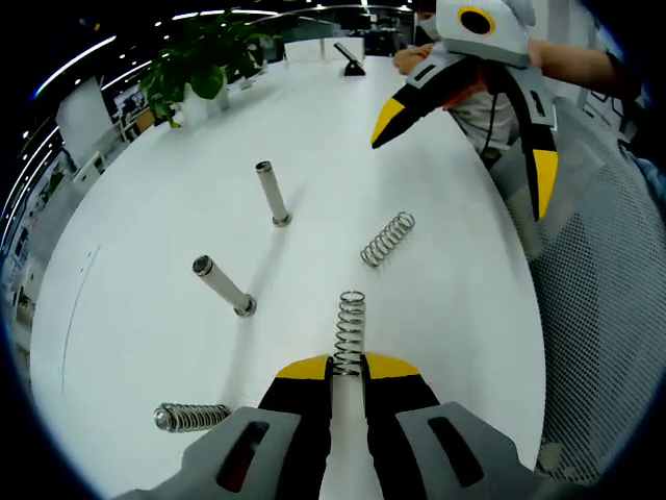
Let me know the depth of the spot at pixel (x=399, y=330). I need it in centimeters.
13.1 centimeters

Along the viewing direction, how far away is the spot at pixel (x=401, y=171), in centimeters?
22.3 centimeters

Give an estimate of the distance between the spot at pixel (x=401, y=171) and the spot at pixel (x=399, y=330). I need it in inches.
6.6 inches

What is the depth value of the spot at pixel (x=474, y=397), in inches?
3.9 inches

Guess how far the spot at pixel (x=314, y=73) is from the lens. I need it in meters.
0.624 meters

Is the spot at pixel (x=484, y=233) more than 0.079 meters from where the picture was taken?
yes

